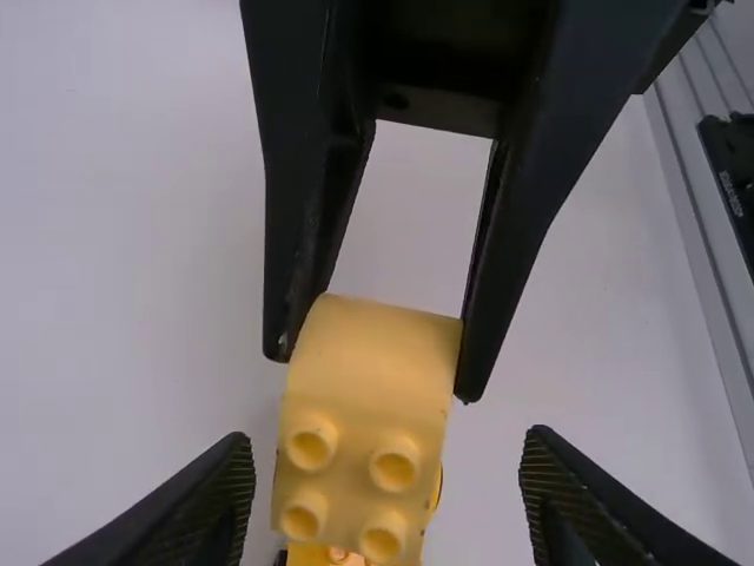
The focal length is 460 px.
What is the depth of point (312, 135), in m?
0.076
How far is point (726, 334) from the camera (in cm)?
32.0
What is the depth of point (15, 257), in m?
0.216
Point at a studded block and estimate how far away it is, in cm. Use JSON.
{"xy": [365, 408], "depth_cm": 8.2}
